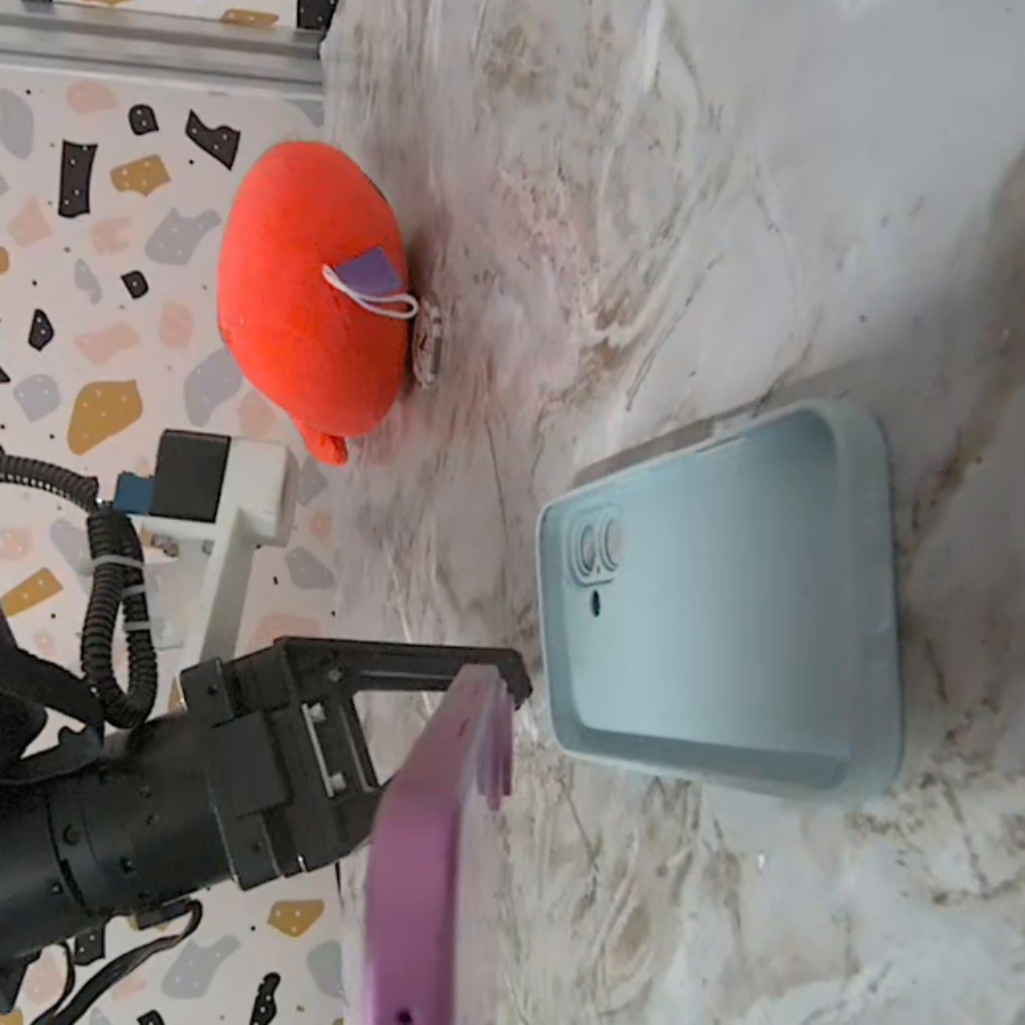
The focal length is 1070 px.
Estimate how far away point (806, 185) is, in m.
0.226
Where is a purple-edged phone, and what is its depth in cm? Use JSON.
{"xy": [434, 933], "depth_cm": 8.6}
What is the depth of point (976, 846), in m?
0.182
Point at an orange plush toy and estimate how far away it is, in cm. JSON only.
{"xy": [307, 297], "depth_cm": 48.0}
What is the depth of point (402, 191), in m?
0.547
